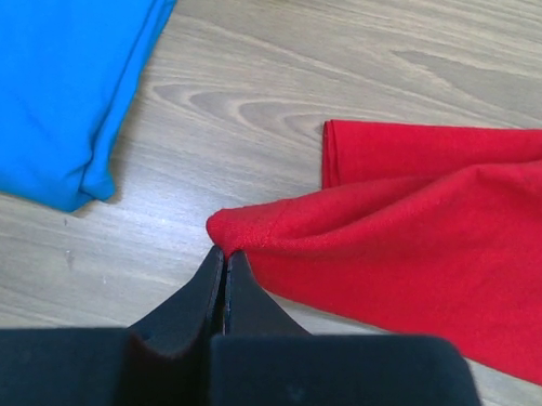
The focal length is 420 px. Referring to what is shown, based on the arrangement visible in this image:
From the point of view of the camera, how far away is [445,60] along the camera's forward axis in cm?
33.6

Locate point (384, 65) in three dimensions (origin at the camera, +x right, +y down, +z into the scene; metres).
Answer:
(0.086, -0.105, 0.327)

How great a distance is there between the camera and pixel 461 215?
0.291 meters

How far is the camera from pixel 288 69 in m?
0.316

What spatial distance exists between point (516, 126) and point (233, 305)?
32.4 centimetres

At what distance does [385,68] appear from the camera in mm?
327

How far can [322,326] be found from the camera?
291 mm

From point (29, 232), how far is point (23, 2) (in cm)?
15.3

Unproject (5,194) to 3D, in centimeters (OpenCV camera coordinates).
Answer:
(-17.9, -0.6, 27.4)

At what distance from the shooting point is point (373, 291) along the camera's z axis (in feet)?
0.929

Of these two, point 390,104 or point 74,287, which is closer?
point 74,287

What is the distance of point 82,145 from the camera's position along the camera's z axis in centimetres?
25.3

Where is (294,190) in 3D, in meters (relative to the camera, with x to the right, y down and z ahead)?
(0.016, -0.009, 0.303)

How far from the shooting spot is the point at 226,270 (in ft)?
0.401

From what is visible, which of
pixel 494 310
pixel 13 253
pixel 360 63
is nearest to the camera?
pixel 13 253

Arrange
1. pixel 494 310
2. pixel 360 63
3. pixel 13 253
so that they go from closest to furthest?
pixel 13 253 < pixel 494 310 < pixel 360 63

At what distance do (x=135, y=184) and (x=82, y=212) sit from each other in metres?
0.040

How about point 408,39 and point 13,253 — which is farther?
point 408,39

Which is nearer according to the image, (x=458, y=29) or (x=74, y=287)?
(x=74, y=287)

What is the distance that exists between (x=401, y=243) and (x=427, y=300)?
4.6 centimetres

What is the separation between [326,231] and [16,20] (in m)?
0.244

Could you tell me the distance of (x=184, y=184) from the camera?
0.292m

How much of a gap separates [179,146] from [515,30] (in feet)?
0.929
